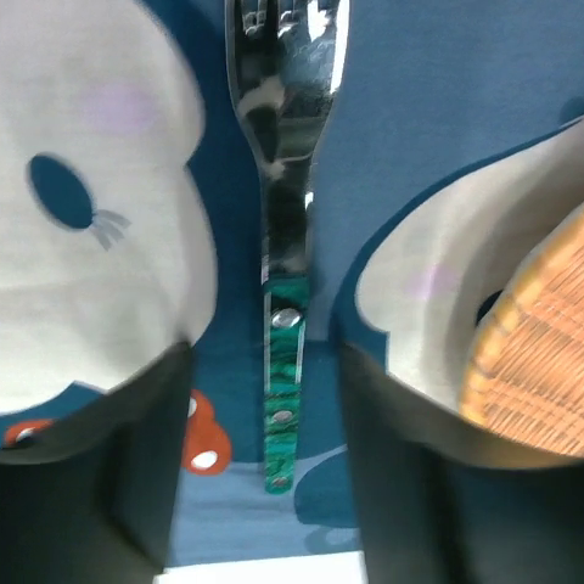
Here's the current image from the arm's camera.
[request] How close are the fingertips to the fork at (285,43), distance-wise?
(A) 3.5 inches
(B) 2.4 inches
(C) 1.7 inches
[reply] (A)
